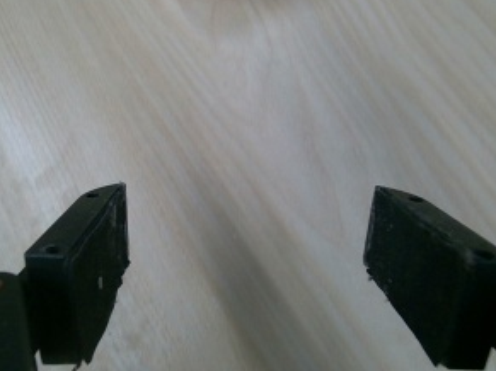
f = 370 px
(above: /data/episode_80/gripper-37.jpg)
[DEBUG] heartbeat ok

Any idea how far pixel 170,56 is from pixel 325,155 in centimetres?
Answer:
7.9
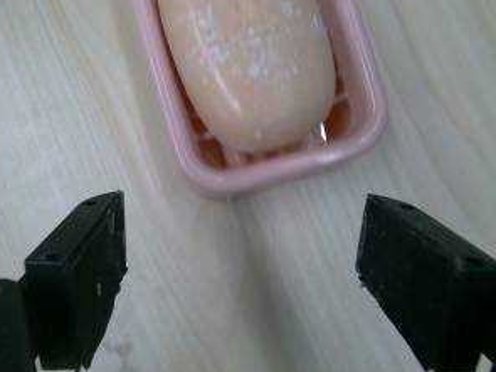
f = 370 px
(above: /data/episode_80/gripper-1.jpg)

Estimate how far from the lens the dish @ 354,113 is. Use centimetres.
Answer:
15.5
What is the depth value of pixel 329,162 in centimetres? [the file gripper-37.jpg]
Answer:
15.8
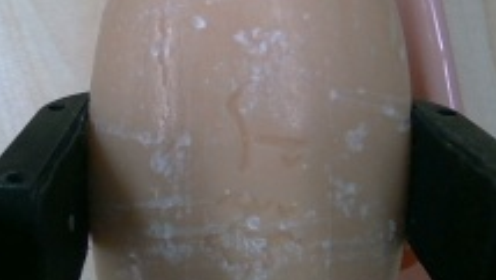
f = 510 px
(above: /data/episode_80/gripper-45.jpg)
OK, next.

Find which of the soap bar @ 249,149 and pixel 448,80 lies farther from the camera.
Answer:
pixel 448,80
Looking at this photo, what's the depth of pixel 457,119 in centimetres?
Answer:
8.9
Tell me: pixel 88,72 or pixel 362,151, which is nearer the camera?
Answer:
pixel 362,151
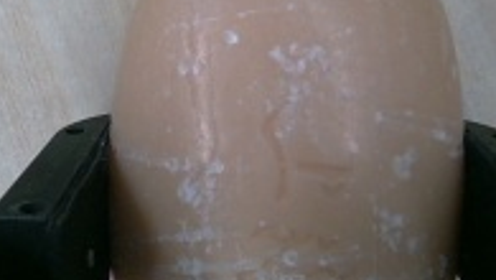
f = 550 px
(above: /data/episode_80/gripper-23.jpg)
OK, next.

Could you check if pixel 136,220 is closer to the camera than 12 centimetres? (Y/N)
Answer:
Y
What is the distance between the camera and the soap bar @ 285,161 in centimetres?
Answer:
7.4
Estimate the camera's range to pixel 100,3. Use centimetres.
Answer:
11.8
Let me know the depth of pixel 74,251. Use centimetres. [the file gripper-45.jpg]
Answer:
8.0
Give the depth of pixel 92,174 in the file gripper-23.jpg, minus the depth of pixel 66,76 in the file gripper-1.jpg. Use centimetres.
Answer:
-8.9
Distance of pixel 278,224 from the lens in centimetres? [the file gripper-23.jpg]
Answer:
7.4
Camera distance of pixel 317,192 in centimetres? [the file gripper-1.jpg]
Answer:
17.6
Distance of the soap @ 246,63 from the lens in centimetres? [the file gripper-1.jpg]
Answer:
13.0
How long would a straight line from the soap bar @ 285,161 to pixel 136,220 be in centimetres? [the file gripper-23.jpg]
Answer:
2.4
